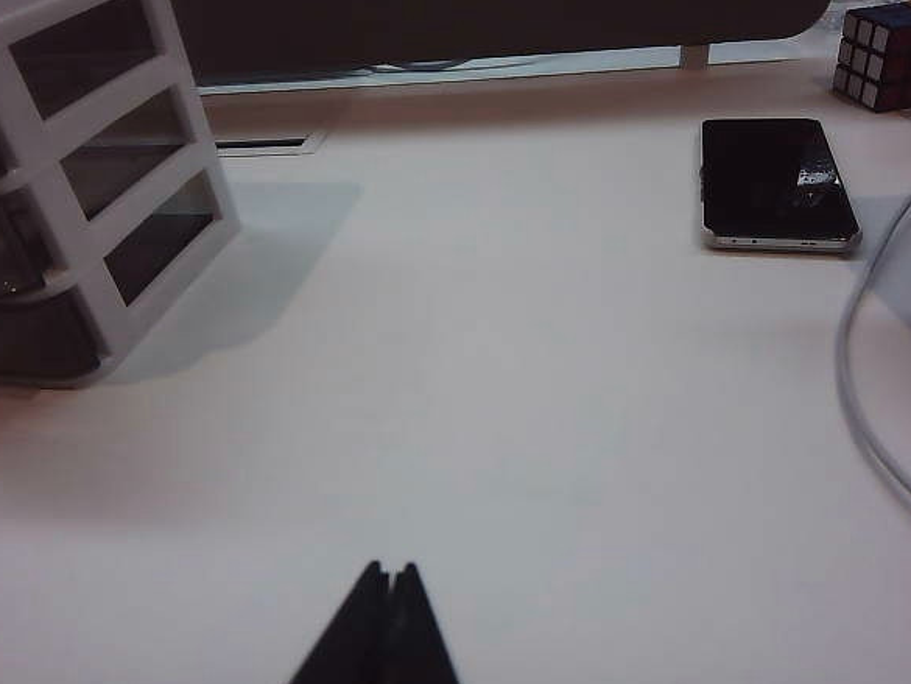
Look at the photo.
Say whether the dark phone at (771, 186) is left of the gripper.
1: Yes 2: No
2
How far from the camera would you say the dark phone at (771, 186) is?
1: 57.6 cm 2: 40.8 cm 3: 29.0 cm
2
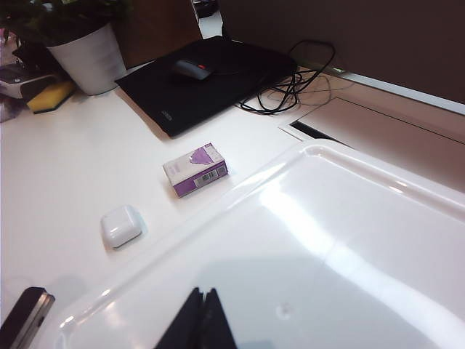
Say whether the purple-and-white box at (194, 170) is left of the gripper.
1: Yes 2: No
1
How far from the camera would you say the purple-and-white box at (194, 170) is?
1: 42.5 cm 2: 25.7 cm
1
